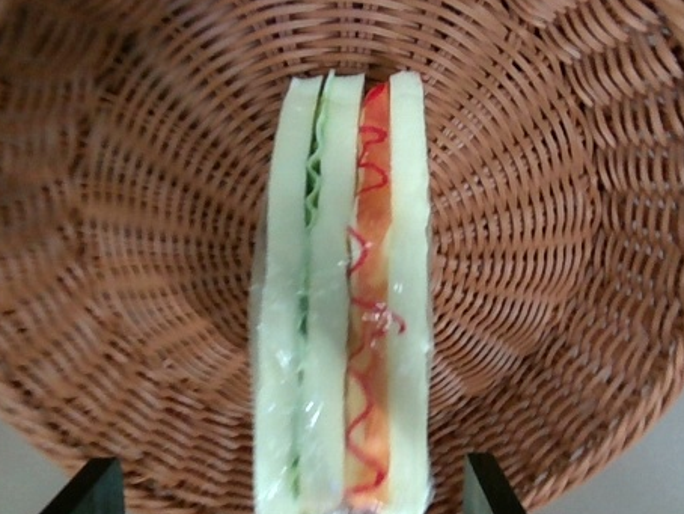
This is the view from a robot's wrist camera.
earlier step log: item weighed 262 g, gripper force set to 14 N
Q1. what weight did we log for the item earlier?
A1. 262 g

Q2. Give the depth of the wrapped triangular white-bread sandwich @ (342, 315) relative to the camera.
A2. 17.7 centimeters

Q3. Check: the round reddish-brown wicker basket @ (592, 133) nearer than 50 centimeters to camera?
A3. Yep

Q4. The spot at pixel (502, 106) to the round reddish-brown wicker basket @ (592, 133), how far?
A4. 4.0 centimeters

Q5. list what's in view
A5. A wrapped sandwich in a woven basket, with two dark gripper tips at the bottom edge.

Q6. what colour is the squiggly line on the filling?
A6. The squiggly line is red.

Q7. depth from camera for the spot at pixel (68, 116)
A7. 22.0 centimeters

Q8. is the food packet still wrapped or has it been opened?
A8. still wrapped

